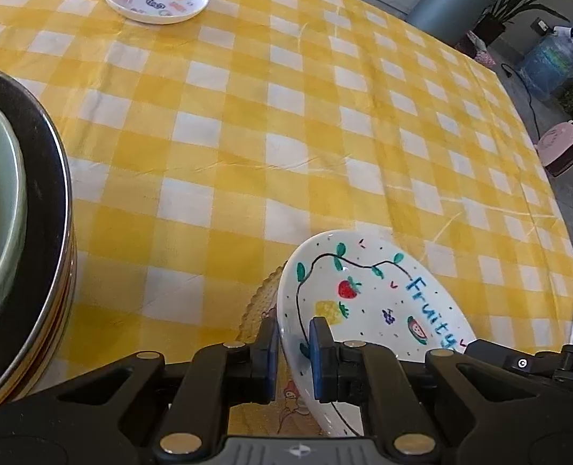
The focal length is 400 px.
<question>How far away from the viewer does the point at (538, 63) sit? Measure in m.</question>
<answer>Roughly 1.81 metres.</answer>
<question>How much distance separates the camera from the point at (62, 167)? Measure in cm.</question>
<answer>The camera is 11 centimetres from the point at (62, 167).</answer>
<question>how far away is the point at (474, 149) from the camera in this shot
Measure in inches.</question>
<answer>I'd estimate 16 inches.</answer>
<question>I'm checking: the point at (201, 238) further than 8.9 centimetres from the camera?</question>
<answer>Yes.</answer>
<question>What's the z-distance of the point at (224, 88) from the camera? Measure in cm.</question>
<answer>Around 28 centimetres.</answer>
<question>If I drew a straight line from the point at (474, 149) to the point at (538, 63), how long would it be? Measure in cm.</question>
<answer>It comes to 208 centimetres.</answer>
